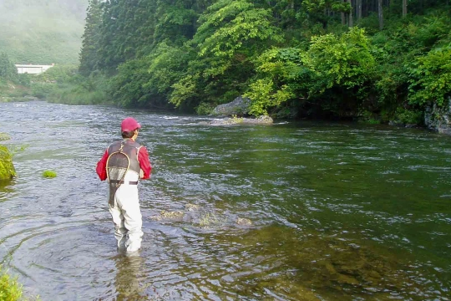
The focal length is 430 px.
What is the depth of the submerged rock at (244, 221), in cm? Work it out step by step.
Edge pixels: (235, 221), (252, 222)
Physical span ≈ 27.5 cm
Apparent span = √((252 - 235)² + (222 - 221)²) = 17 px
Depth = focal length × physical span / apparent span = 430 × 27.5 / 17 = 695.6 cm
